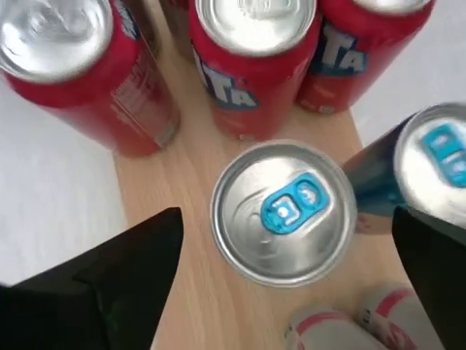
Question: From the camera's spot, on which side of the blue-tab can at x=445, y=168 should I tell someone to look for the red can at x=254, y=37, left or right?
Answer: left

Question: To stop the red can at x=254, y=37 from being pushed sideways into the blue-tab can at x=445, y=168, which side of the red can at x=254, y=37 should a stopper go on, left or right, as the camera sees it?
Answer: right

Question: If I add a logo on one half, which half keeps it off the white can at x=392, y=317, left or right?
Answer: left

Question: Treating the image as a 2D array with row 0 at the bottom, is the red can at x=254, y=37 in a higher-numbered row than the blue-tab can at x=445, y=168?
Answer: yes

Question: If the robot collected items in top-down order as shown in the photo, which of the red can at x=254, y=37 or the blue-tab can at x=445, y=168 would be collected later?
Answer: the blue-tab can

